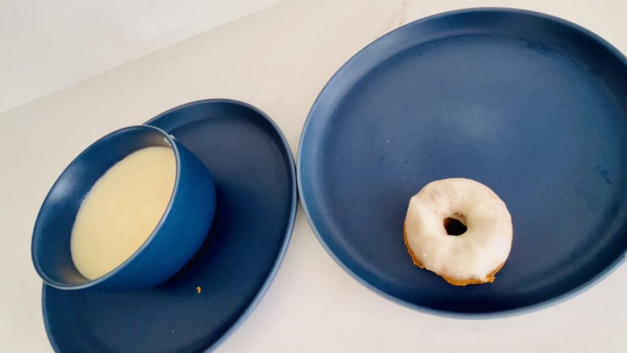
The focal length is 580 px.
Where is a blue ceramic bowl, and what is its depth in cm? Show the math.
Location: (161, 240)
Endpoints: (32, 251), (213, 182)
Span in pixels = √((213 − 32)² + (251 − 182)²) = 194 px
Physical span ≈ 13.7 cm
Depth = focal length × physical span / span in pixels = 580 × 13.7 / 194 = 41.0 cm
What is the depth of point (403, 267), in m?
0.400
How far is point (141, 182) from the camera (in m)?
0.430
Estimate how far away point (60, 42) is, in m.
0.576
